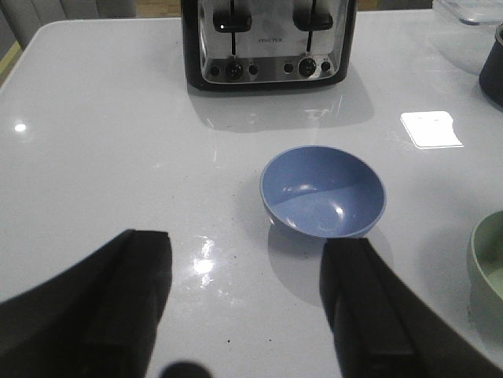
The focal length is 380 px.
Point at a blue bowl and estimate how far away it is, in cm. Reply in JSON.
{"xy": [320, 192], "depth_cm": 47.4}
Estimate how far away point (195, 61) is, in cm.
58.9
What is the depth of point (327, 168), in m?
0.471
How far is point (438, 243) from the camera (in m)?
0.435
